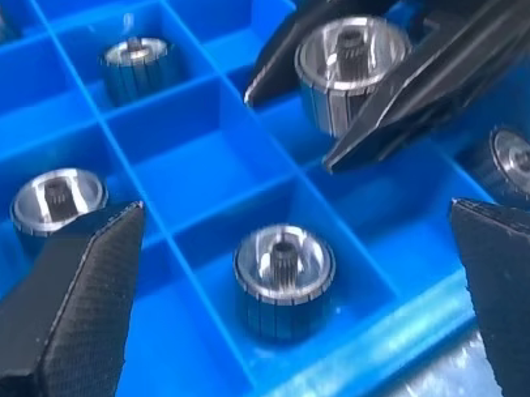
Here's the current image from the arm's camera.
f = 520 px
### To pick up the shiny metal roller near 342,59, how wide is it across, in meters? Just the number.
0.04

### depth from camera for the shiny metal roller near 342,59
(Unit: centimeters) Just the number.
16

